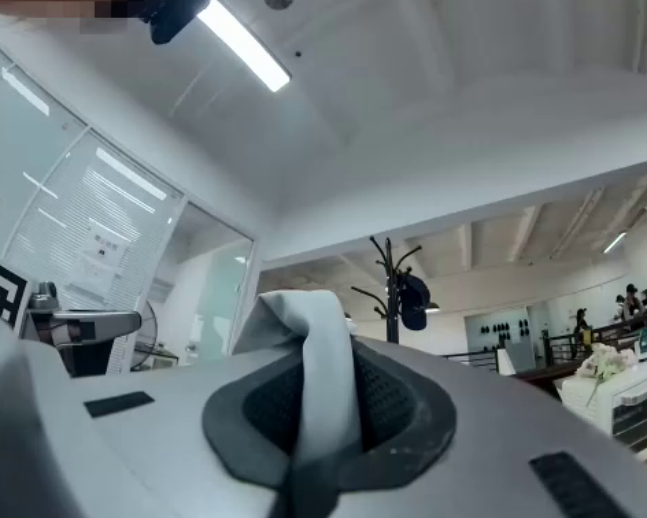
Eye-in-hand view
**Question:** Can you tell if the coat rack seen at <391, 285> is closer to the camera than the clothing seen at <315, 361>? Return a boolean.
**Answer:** False

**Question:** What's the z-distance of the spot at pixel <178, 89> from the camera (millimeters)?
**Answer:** Somewhere near 1605 mm.

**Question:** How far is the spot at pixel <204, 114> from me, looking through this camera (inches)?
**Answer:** Depth: 80.0 in.

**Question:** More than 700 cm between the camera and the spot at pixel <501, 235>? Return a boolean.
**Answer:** False

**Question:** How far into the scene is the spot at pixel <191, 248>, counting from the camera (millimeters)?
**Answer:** About 2165 mm.

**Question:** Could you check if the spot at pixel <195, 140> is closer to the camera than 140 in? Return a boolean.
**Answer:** True

